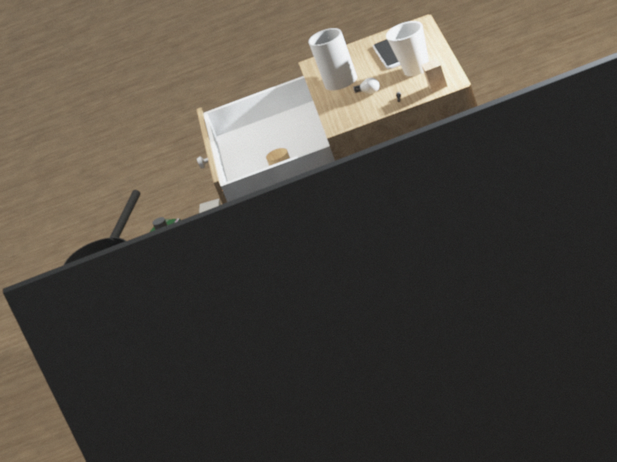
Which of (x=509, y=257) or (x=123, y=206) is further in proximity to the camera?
(x=123, y=206)

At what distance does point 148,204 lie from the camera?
20.490 feet

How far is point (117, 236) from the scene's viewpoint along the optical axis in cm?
445.9

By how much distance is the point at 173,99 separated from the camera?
6908 mm

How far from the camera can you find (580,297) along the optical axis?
390.3 cm

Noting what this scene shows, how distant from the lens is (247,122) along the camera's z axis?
4.253 meters

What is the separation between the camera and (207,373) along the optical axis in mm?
3826

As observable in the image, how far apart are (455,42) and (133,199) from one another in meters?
2.297

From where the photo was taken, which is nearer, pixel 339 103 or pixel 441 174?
pixel 441 174

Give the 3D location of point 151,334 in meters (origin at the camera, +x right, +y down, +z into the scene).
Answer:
(-0.322, 0.213, 3.759)

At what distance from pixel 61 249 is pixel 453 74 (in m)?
2.555

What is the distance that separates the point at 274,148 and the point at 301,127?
0.296 feet

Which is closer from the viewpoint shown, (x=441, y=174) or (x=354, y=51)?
(x=441, y=174)

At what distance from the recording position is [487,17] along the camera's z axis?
6628mm

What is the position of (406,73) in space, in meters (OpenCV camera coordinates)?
(0.212, -0.343, 3.987)

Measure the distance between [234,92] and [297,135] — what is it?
268.4cm

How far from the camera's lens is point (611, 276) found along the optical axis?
3.891 meters
